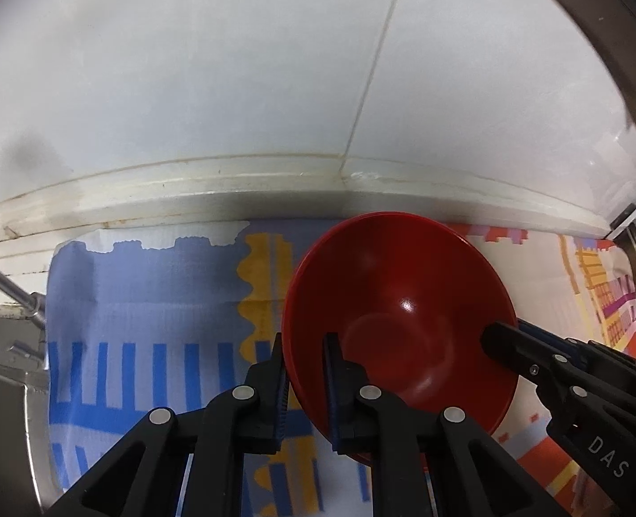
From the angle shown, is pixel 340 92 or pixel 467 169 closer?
pixel 340 92

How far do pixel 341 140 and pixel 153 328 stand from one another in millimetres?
168

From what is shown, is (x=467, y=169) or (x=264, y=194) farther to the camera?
(x=467, y=169)

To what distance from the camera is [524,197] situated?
0.773 ft

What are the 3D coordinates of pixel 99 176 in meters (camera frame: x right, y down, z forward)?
(-0.146, -0.058, 0.136)

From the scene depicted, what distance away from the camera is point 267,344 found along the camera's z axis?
0.158m

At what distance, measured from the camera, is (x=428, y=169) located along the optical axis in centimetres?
19.5

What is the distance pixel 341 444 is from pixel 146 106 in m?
0.172

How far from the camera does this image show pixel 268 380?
0.079 m

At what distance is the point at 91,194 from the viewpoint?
140mm

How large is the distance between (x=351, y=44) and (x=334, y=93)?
32 mm

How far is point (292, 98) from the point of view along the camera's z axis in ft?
0.433

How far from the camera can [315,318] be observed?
0.412ft

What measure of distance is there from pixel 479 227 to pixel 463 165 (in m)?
0.074

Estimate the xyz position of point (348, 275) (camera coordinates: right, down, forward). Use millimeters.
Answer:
(15, 8, 137)

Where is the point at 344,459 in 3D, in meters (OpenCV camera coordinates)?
(0.017, 0.116, 0.128)

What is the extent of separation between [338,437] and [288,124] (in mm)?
154

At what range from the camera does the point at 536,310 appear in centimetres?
21.2

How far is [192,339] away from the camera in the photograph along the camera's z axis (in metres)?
0.149

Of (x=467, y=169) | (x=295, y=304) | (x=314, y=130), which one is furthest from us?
(x=467, y=169)

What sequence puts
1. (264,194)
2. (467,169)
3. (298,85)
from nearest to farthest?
1. (298,85)
2. (264,194)
3. (467,169)

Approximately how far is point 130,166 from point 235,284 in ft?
0.351

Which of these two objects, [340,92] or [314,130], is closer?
[340,92]
